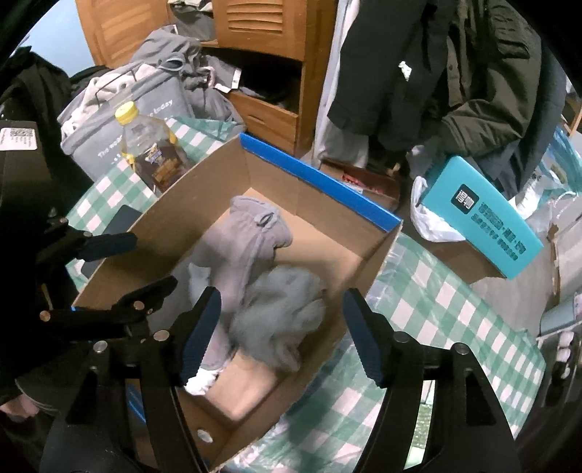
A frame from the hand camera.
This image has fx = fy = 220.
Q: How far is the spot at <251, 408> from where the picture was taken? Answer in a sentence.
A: The estimated depth of the spot at <251, 408> from the camera is 0.211 m.
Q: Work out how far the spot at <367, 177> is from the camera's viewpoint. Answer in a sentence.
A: The camera is separated from the spot at <367, 177> by 0.697 m.
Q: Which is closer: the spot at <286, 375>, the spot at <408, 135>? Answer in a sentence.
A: For the spot at <286, 375> versus the spot at <408, 135>, closer to the camera is the spot at <286, 375>.
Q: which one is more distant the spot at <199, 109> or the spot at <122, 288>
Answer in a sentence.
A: Ranking the spot at <199, 109> and the spot at <122, 288> by depth, the farther comes out as the spot at <199, 109>.
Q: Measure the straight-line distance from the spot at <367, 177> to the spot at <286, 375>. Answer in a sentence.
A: Measured in 3D, the distance from the spot at <367, 177> to the spot at <286, 375> is 0.653 m.
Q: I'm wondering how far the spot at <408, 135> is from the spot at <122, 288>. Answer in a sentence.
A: A straight line from the spot at <122, 288> to the spot at <408, 135> would be 0.588 m long.
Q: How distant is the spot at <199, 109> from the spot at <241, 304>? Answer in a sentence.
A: Taking depth into account, the spot at <241, 304> and the spot at <199, 109> are 0.748 m apart.
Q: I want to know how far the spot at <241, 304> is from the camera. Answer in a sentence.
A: The picture puts the spot at <241, 304> at a depth of 0.221 m.
